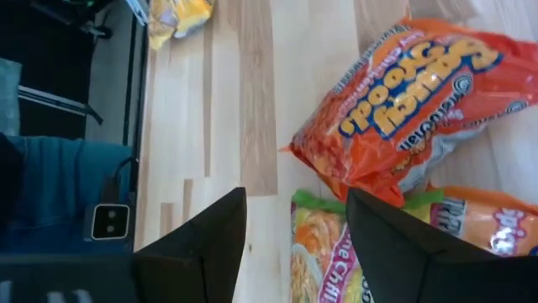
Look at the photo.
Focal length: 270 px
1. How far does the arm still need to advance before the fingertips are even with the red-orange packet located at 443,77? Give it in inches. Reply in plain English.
The approach depth from the fingertips to the red-orange packet located at 443,77 is about 2.0 in.
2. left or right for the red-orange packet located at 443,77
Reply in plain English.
The red-orange packet located at 443,77 is positioned to the gripper's right.
